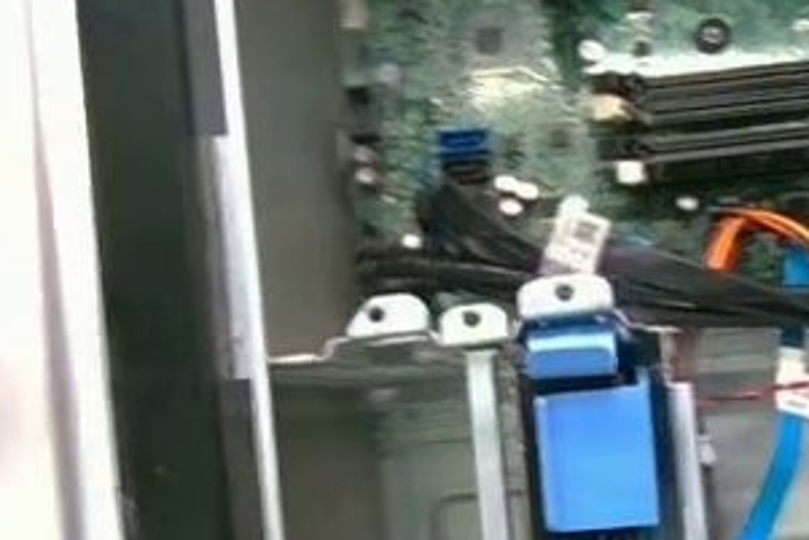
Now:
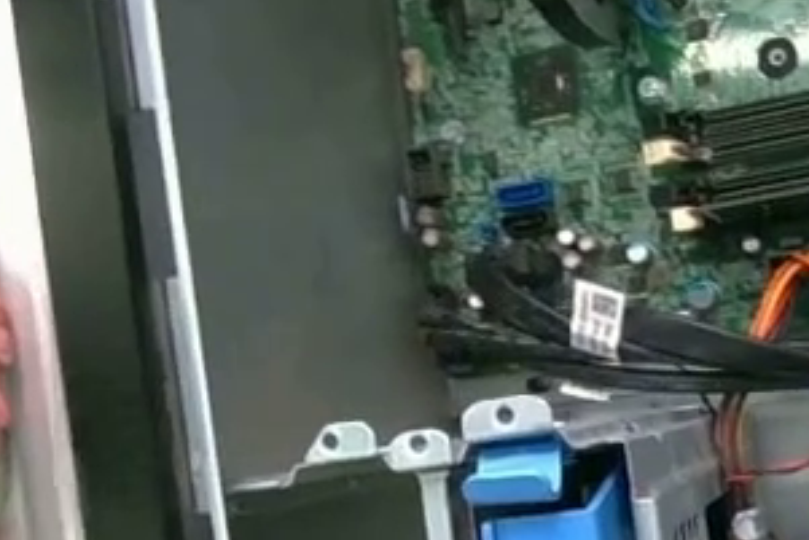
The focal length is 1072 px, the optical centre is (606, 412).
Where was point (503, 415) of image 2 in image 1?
[562, 292]
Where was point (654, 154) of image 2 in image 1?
[603, 110]
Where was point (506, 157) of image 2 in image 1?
[443, 104]
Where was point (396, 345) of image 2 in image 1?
[338, 273]
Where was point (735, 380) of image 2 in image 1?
[694, 315]
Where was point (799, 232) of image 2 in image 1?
[734, 192]
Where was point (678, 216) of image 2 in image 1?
[625, 168]
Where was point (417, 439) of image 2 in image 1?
[470, 314]
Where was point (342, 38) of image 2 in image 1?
out of view
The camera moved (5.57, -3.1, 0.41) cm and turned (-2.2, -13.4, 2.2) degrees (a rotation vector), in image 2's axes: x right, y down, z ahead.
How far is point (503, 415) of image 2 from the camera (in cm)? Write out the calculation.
Same point in image 1: (562, 292)
Lens distortion: small
Corrected for the turn = (562, 292) rotated by (2.2, 13.4, -2.2) degrees = (810, 244)
Shift in x = 810 - 503 = 307 px
Pixels from centre = 810 - 606 = 204 px
Depth = (focal length * move right - pixels from centre * move ahead) / shift = (1072 * 5.57 - 204 * 0.41) / 307 = (5971.04 - 83.64) / 307 = 5887.4 / 307 = 19.2 cm
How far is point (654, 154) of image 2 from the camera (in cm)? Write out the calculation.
Same point in image 1: (603, 110)
Lens distortion: small
Corrected for the turn = (603, 110) rotated by (2.2, 13.4, -2.2) degrees = (847, 52)
Shift in x = 847 - 654 = 193 px
Pixels from centre = 847 - 606 = 241 px
Depth = (focal length * move right - pixels from centre * move ahead) / shift = (1072 * 5.57 - 241 * 0.41) / 193 = (5971.04 - 98.81) / 193 = 5872.23 / 193 = 30.4 cm
